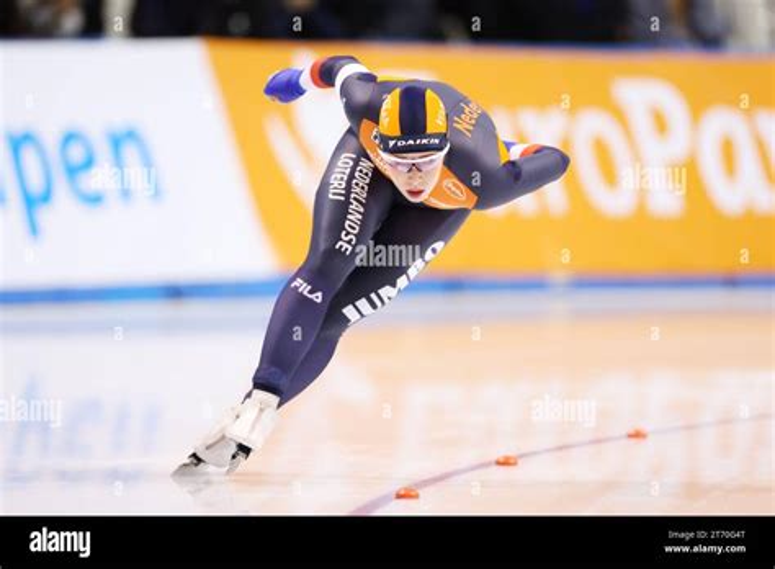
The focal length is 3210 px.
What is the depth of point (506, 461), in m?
14.08
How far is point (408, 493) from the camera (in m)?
12.41
